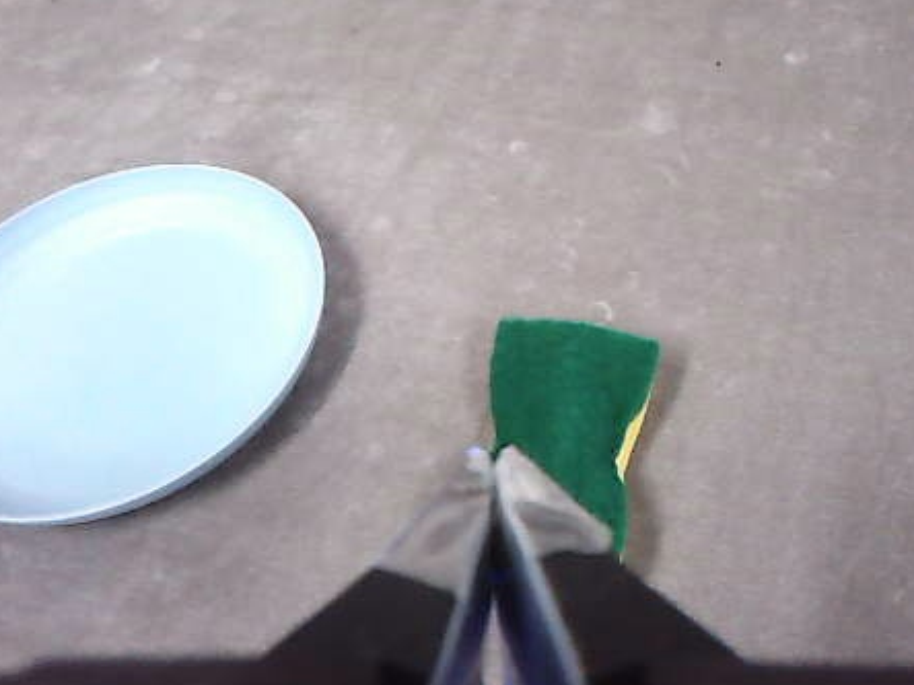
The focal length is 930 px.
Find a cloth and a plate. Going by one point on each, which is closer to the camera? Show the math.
Cloth: at (573, 400), depth ≈ 35.4 cm
Plate: at (108, 334), depth ≈ 44.4 cm
Compare the depths: 35.4 < 44.4
Closer to the camera: cloth
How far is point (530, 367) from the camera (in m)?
0.368
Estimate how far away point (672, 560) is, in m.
0.346
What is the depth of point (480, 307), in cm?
43.5
